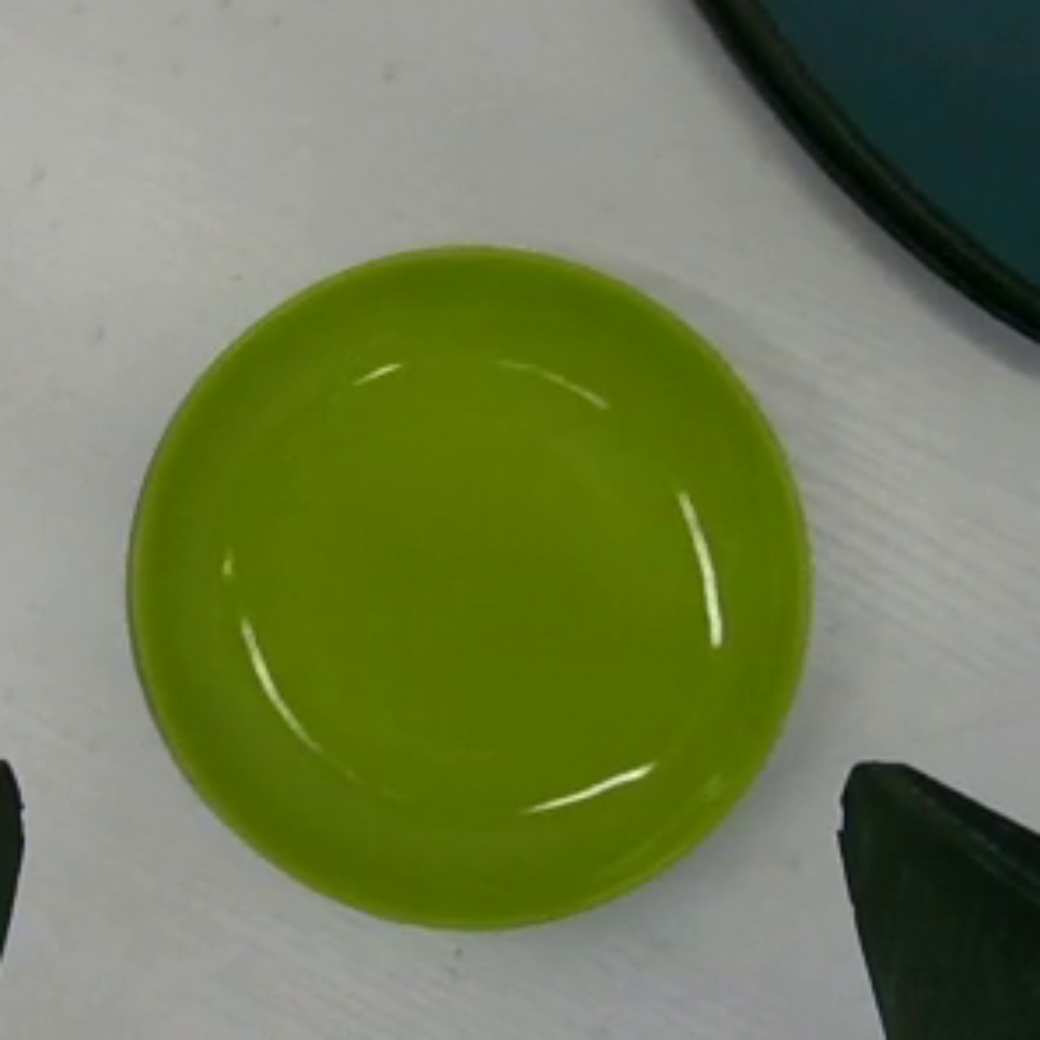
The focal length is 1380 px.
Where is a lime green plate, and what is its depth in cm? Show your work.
Position in the image: (474, 576)
Endpoints: (232, 348), (710, 826)
Size in pixels = √((710 - 232)² + (826 - 348)²) = 676 px
Physical size ≈ 15.0 cm
Depth = focal length · physical size / size in pixels = 1380 · 15.0 / 676 = 30.6 cm
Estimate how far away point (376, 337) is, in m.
0.31
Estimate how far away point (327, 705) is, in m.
0.32
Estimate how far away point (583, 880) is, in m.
0.31
